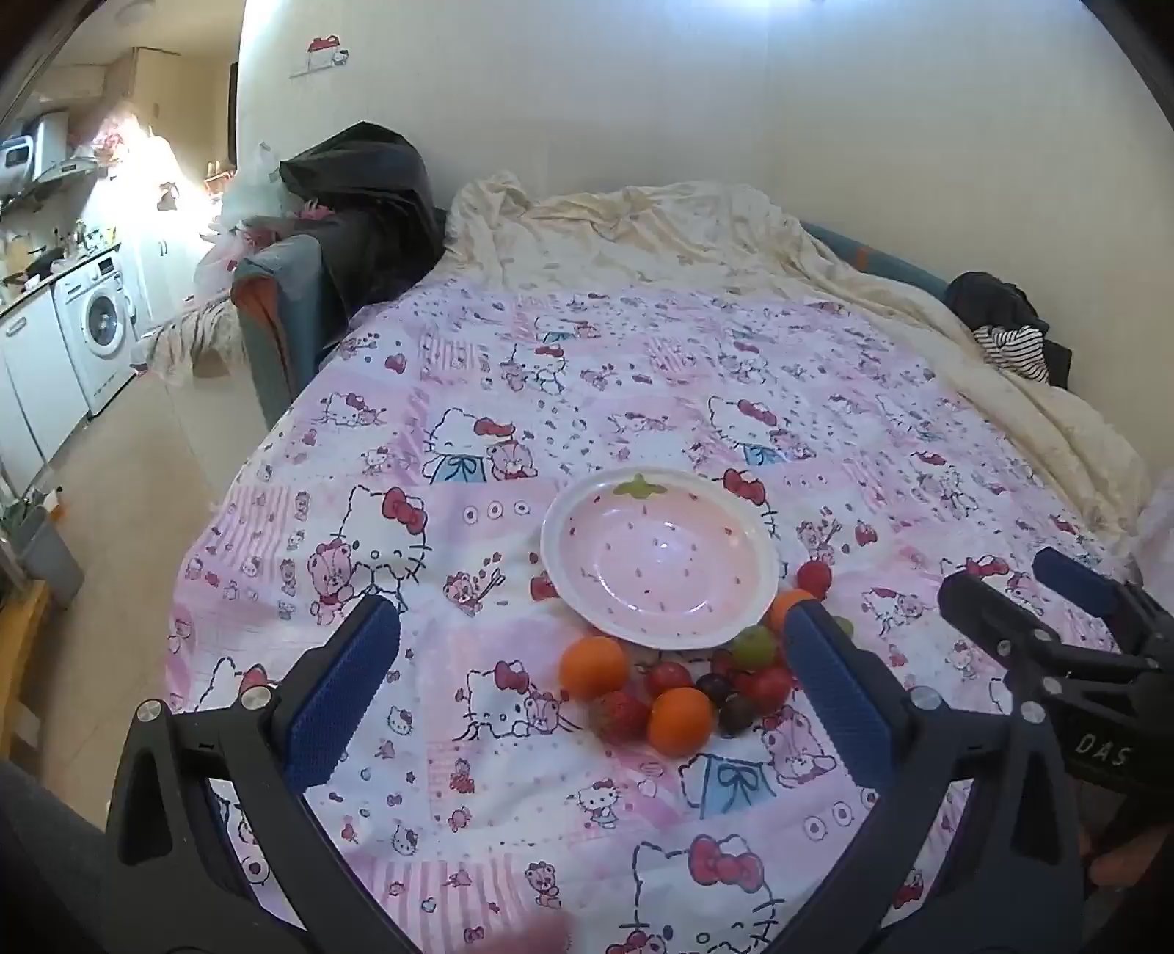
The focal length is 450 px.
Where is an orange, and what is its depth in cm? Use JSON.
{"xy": [682, 713], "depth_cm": 22.8}
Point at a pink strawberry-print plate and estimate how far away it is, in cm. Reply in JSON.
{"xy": [654, 555], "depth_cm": 38.3}
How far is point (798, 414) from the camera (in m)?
0.554
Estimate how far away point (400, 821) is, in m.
0.178
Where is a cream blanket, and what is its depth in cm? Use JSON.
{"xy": [698, 236], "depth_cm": 131.7}
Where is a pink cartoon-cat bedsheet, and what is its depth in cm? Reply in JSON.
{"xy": [475, 803], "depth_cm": 19.9}
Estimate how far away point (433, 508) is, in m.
0.365
